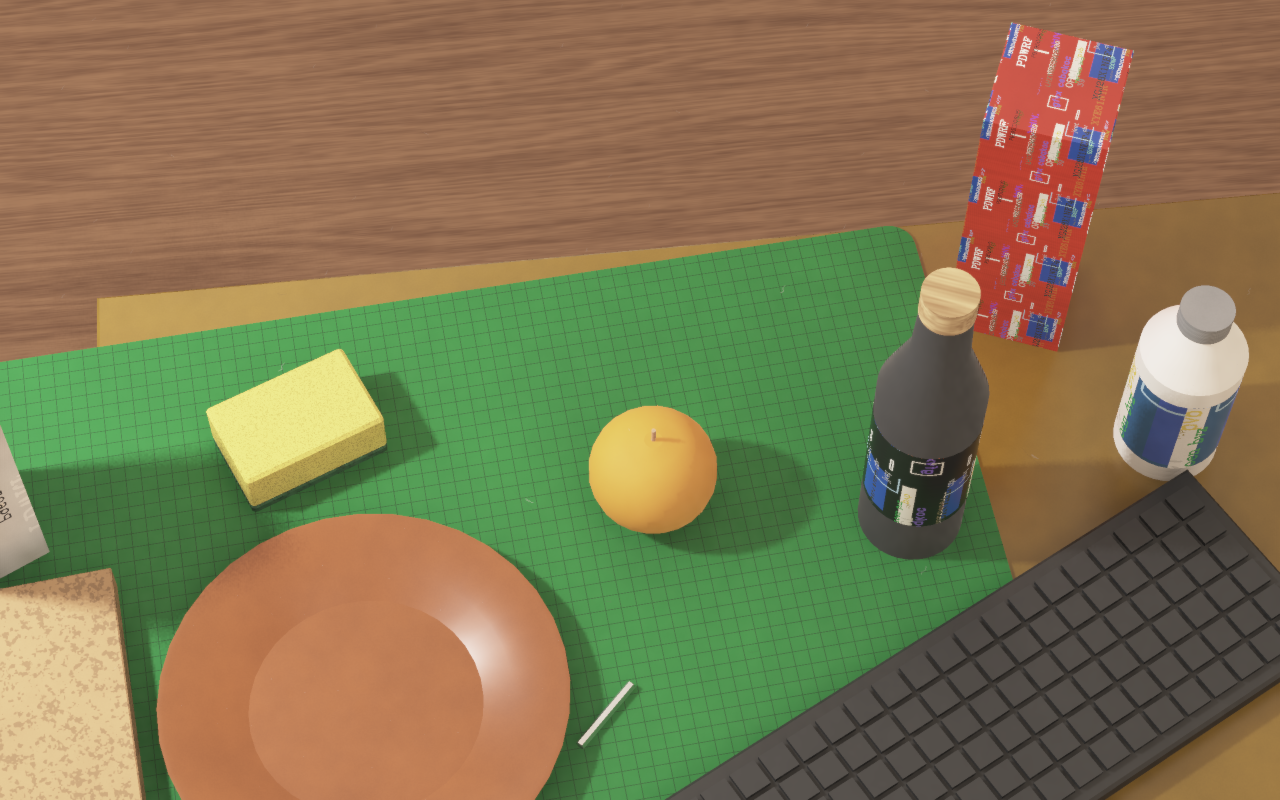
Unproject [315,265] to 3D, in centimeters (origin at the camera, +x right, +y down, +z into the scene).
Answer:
(-31.1, -12.9, 258.5)

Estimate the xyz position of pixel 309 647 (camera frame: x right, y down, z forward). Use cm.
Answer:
(-18.4, 13.8, 150.4)

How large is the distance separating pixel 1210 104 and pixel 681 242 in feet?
1.818

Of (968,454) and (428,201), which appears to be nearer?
(968,454)

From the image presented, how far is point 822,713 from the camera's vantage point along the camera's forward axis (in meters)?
1.474

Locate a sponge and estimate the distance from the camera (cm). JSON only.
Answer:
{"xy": [297, 429], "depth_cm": 154.0}

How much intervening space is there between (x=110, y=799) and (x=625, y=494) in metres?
0.323

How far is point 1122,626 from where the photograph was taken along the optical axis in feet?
4.917

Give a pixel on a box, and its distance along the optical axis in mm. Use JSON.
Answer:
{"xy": [1039, 179], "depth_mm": 1479}

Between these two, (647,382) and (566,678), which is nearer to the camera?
(566,678)

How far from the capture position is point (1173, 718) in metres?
1.470

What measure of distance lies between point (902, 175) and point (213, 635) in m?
1.296

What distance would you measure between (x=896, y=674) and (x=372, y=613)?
11.59 inches

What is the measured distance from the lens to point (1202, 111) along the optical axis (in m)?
2.685

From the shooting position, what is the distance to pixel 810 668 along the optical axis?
1504mm

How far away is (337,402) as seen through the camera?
5.083 feet

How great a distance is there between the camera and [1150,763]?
1.462m

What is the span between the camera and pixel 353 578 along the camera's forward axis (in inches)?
59.92

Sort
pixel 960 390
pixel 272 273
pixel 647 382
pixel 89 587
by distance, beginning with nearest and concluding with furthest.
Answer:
pixel 960 390, pixel 89 587, pixel 647 382, pixel 272 273
